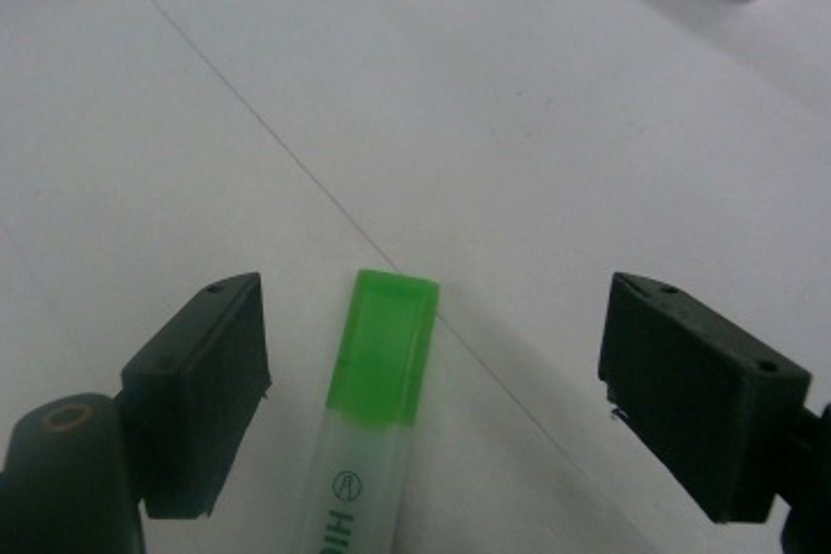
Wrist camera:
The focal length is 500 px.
If the gripper ignored the item closer to the image's bottom edge, which of the green highlighter seen at 358,474 or the green cap seen at 377,375 would it pick?
Answer: the green cap
Suppose the photo is turned upside down. Does the green highlighter seen at 358,474 end up nearer the top than the green cap seen at 377,375?
Answer: yes
